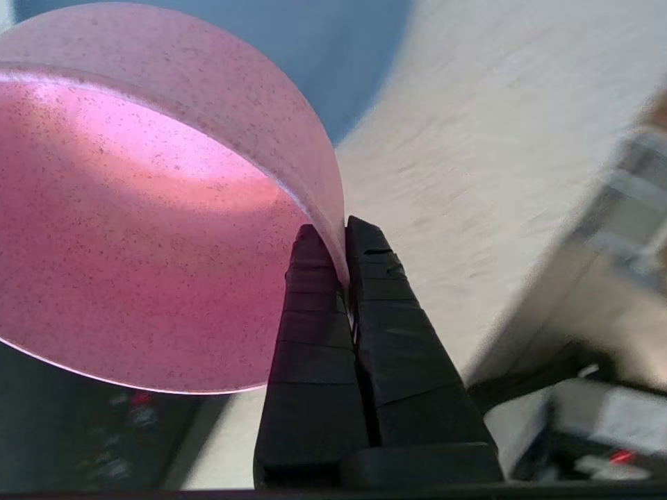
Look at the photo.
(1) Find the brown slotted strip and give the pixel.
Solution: I'd need a view that shows the brown slotted strip, and this one doesn't.
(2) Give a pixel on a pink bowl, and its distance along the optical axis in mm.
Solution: (83, 230), 164mm
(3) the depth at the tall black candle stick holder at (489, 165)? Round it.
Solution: I can't see the tall black candle stick holder here.
